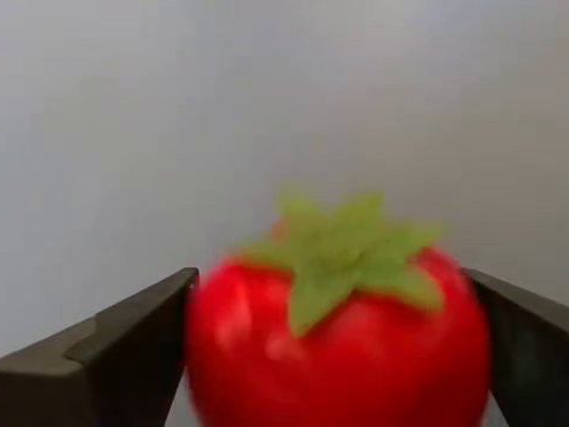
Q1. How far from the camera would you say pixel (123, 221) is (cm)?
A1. 17.0 cm

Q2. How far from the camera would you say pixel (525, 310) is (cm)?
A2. 7.6 cm

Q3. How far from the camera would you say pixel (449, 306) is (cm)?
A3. 7.9 cm

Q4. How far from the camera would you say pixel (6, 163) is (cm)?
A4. 19.7 cm

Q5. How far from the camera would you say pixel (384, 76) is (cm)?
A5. 20.9 cm

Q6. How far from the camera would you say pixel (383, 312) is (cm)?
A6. 7.5 cm

